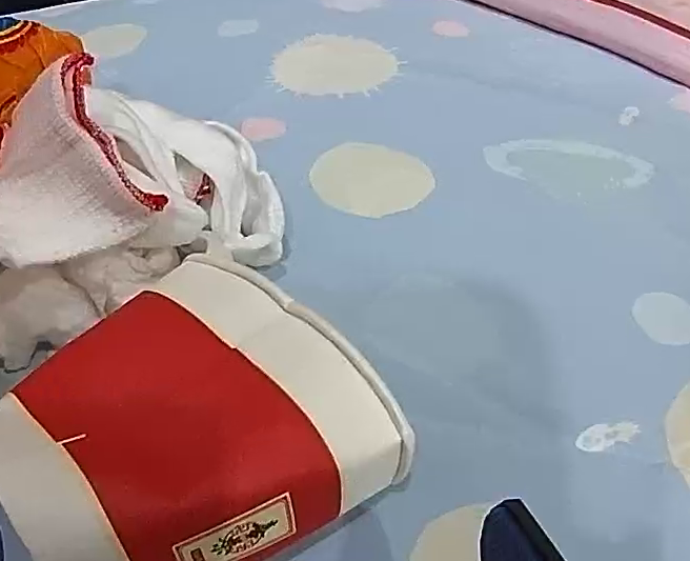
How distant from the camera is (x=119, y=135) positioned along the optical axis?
0.181m

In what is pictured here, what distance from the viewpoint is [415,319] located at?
202 mm

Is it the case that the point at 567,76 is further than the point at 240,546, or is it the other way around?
the point at 567,76

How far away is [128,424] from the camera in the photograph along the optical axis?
13.2 centimetres

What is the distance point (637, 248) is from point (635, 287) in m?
0.021

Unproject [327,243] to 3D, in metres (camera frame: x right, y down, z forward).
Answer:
(-0.006, -0.013, 0.226)

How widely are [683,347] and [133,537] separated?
6.85 inches

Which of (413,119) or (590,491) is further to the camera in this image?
(413,119)

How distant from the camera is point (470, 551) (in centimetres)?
15.1

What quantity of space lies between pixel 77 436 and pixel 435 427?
9.6 centimetres

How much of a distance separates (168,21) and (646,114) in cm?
26.9

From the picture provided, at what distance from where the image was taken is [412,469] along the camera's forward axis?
167mm

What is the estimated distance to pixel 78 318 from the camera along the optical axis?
0.184m

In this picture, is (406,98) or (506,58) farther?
(506,58)

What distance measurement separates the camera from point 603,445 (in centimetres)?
17.1

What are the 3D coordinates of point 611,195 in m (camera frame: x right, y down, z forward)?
(0.108, -0.035, 0.246)

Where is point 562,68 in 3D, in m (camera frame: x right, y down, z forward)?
(0.115, -0.110, 0.316)

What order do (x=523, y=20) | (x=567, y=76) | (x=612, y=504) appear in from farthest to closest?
(x=523, y=20) > (x=567, y=76) > (x=612, y=504)

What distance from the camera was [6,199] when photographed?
0.171 meters

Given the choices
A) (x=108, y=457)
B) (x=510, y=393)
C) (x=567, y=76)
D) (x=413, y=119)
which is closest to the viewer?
(x=108, y=457)

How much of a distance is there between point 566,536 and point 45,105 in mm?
183

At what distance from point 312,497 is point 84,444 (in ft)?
0.167

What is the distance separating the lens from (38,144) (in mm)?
170
